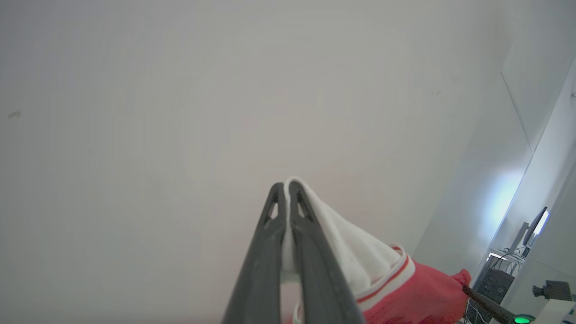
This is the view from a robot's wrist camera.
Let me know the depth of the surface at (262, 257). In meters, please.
Close to 0.064 meters.
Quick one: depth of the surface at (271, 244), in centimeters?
Close to 6.9 centimeters.
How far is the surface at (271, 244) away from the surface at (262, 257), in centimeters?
That's roughly 0.5 centimeters.
